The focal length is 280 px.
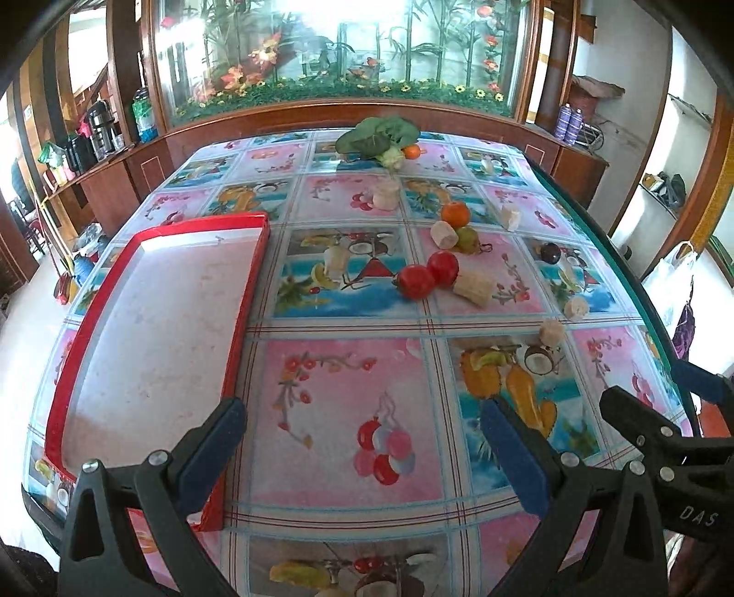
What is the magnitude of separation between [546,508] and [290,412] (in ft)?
0.542

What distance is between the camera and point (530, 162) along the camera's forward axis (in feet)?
1.658

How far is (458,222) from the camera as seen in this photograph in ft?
0.985

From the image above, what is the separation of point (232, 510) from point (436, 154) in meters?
0.589

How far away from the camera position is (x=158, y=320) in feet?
0.724

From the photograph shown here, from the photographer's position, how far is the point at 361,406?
186mm

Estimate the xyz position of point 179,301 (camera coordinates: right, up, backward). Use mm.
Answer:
(-181, 15, -236)

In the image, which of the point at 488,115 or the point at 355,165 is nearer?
the point at 355,165

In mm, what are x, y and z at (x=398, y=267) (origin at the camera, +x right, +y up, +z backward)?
(34, 48, -272)

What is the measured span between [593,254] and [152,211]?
2.300 feet

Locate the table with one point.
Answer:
(349, 413)

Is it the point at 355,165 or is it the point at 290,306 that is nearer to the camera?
the point at 290,306

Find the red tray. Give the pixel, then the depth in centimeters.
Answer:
(250, 294), 22.0 centimeters

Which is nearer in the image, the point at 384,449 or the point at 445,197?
the point at 384,449

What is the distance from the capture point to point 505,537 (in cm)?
12.3

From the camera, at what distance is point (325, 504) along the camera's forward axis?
144 millimetres

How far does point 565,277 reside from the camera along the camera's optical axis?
279mm

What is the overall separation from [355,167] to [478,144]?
0.996 ft

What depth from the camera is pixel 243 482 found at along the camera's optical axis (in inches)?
5.83
